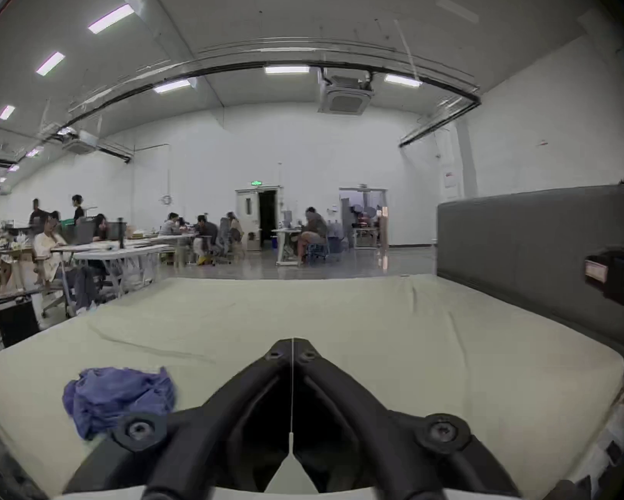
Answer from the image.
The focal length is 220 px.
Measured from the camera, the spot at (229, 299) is 102.1 centimeters away.
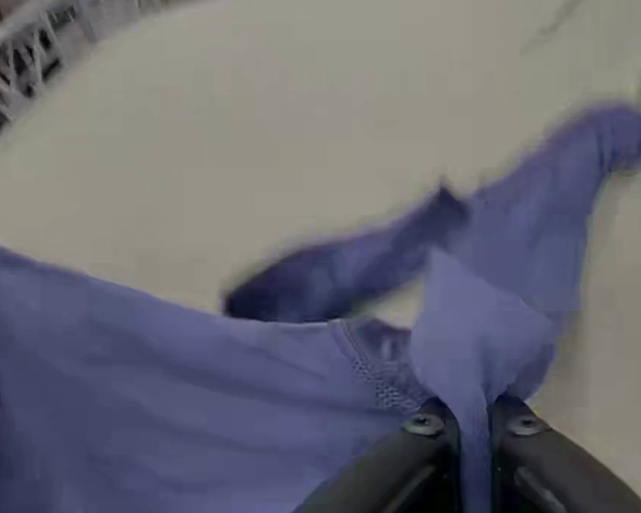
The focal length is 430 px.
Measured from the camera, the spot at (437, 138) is 40.9 centimeters away.
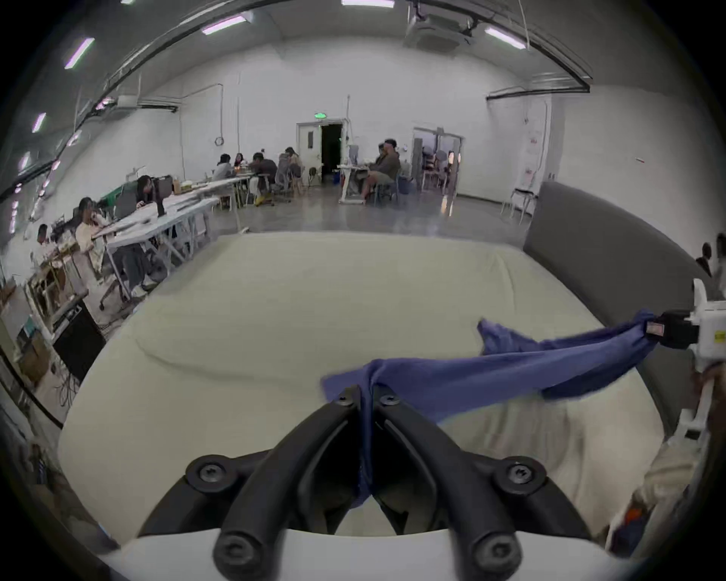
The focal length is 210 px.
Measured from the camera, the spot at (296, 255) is 91.7 centimeters away.
